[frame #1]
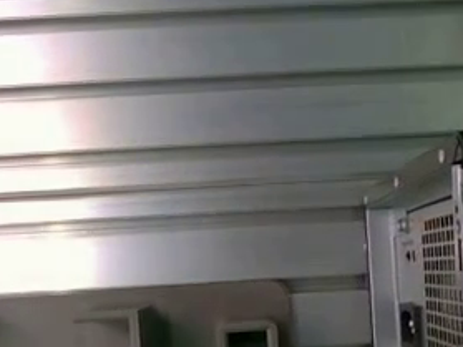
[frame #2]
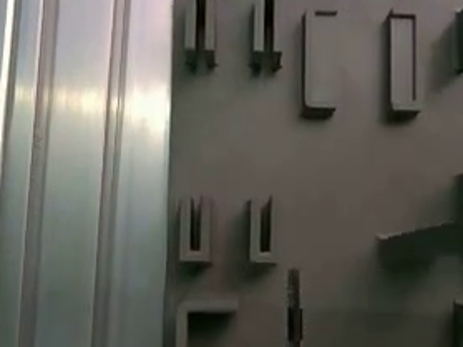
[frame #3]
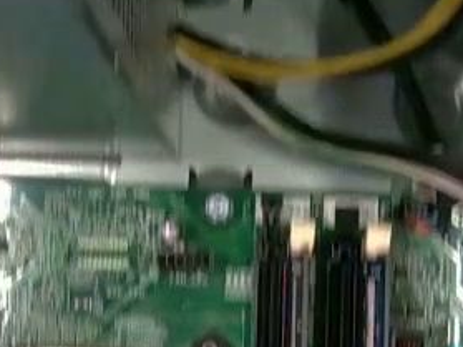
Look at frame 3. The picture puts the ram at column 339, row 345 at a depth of 0.184 metres.
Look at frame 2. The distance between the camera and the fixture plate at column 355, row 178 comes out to 0.363 metres.
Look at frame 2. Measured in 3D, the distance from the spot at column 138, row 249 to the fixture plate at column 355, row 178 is 0.126 metres.
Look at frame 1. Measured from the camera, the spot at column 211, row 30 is 0.394 metres away.
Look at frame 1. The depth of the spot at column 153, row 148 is 0.384 metres.
